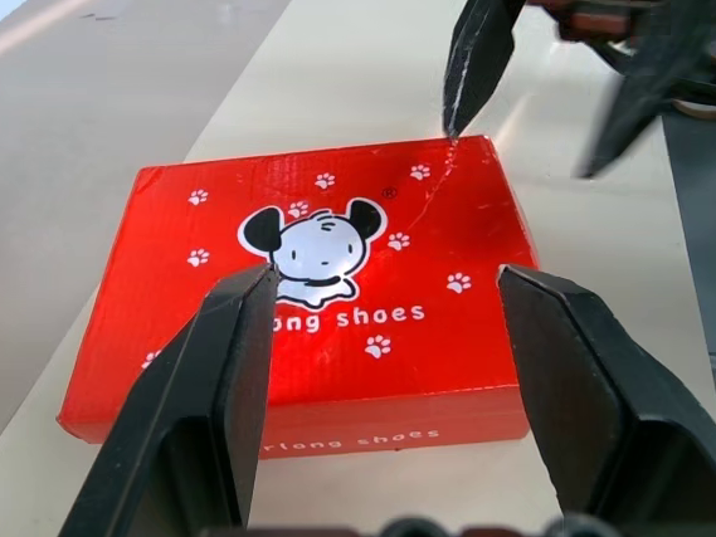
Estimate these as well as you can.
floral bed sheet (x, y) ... Floral bed sheet not visible.
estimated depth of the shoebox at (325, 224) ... 25.3cm.
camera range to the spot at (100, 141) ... 43.3cm.
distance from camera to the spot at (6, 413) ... 28.2cm.
